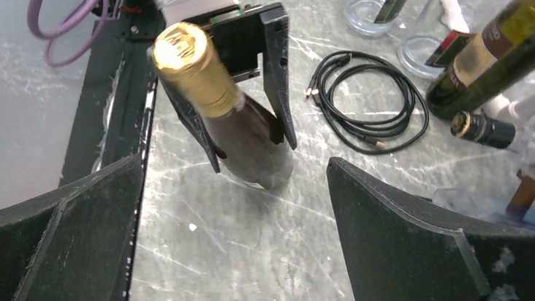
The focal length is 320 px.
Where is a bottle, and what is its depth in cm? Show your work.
Position in the image: (504, 53)
Edges: (475, 35), (517, 80)
Apparent size = √((517 - 475)² + (80 - 35)²) = 62 px
Physical size ≈ 7.3 cm
Distance = focal length · physical size / apparent size = 320 · 7.3 / 62 = 37.7 cm
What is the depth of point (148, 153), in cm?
47.1
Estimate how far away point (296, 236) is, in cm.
42.0
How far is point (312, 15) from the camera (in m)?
0.59
